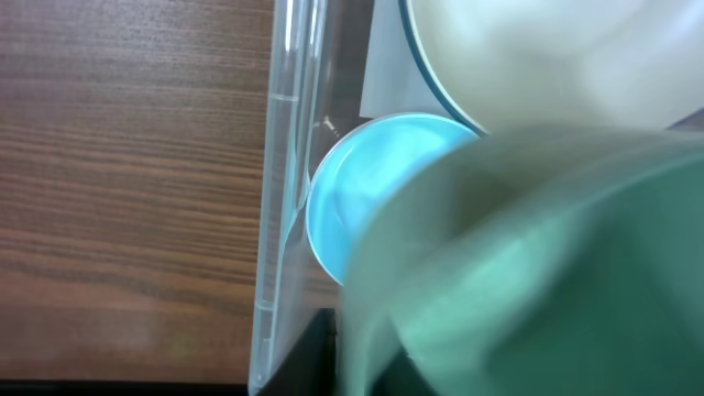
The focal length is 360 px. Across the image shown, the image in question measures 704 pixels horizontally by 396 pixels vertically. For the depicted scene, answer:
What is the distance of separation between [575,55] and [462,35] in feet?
0.232

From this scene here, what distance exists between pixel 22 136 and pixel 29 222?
66mm

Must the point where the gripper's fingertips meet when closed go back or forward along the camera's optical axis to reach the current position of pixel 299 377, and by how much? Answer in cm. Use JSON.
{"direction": "back", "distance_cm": 3.5}

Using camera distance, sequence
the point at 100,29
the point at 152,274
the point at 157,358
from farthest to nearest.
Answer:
the point at 157,358 → the point at 152,274 → the point at 100,29

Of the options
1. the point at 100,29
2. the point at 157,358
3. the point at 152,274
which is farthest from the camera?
the point at 157,358

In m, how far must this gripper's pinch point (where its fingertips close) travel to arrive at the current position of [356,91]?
0.179

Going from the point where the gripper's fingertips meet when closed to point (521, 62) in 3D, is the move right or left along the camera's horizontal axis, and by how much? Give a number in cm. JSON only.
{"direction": "right", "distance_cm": 10.5}

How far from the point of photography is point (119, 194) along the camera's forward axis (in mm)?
256

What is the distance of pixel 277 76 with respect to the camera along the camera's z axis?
23.3 centimetres

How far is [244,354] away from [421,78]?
0.907ft

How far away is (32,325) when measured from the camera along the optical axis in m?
0.294

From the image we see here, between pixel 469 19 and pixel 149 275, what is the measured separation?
0.296m

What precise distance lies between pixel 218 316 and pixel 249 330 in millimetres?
29

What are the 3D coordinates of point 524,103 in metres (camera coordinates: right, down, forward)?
(0.107, -0.059, 0.221)

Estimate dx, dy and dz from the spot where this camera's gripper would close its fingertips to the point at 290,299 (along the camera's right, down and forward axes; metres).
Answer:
(-0.051, 0.051, 0.203)

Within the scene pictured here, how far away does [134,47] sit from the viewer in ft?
0.725

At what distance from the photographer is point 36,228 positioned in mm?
262

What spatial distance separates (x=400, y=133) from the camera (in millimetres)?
195

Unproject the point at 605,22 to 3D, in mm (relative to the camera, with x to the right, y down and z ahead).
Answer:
(150, -105, 210)

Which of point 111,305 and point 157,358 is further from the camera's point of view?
point 157,358

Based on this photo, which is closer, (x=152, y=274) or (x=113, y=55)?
(x=113, y=55)

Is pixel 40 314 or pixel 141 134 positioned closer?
pixel 141 134

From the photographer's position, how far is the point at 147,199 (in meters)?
0.259

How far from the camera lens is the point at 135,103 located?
234mm

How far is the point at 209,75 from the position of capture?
23.0 centimetres

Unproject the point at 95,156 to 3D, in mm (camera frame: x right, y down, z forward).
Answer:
(-178, -29, 245)

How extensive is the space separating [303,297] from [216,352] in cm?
10.0
